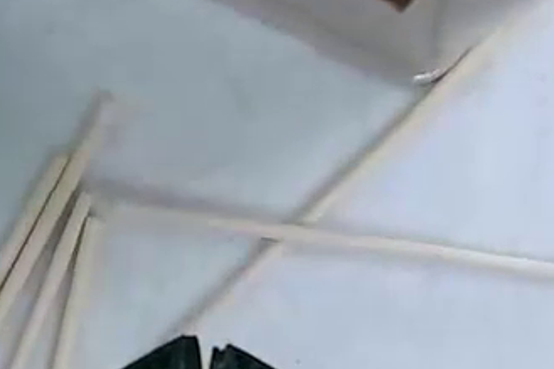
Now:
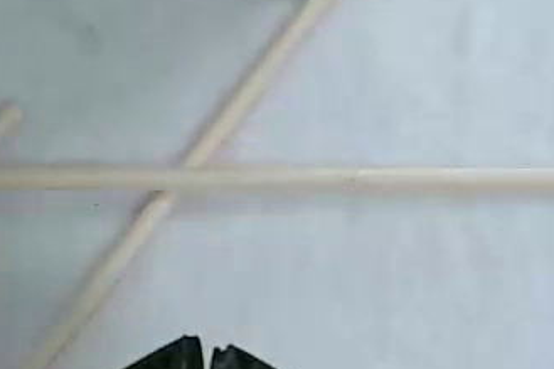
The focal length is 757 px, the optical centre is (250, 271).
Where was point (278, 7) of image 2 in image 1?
[398, 99]
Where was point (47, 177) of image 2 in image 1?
[188, 214]
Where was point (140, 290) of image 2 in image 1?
[251, 317]
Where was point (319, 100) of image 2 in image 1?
[417, 181]
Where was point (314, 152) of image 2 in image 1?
[405, 225]
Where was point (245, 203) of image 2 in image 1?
[343, 259]
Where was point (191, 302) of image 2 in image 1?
[289, 332]
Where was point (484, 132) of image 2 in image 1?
[546, 229]
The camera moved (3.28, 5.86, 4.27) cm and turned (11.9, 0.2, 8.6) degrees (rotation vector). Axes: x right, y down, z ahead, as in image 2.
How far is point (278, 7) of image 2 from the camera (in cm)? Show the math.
Same point in image 1: (398, 99)
Lens distortion: small
Corrected for the turn = (398, 99) rotated by (-11.9, -0.2, -8.6) degrees = (376, 239)
Parallax in y = 239 − 7 = 232 px
Pixels from centre = 239 − 271 = -32 px
Depth = (focal length × move down − pixels from centre × move ahead) ÷ parallax = (757 × 5.86 − (-32) × 4.27) ÷ 232 = (4436.02 − (-136.64)) ÷ 232 = 4572.66 ÷ 232 = 19.7 cm
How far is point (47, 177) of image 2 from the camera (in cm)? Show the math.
Same point in image 1: (188, 214)
Lens distortion: small
Corrected for the turn = (188, 214) rotated by (-11.9, -0.2, -8.6) degrees = (189, 382)
Parallax in y = 382 − 177 = 205 px
Pixels from centre = 382 − 271 = 111 px
Depth = (focal length × move down − pixels from centre × move ahead) ÷ parallax = (757 × 5.86 − 111 × 4.27) ÷ 205 = (4436.02 − 473.97) ÷ 205 = 3962.05 ÷ 205 = 19.3 cm
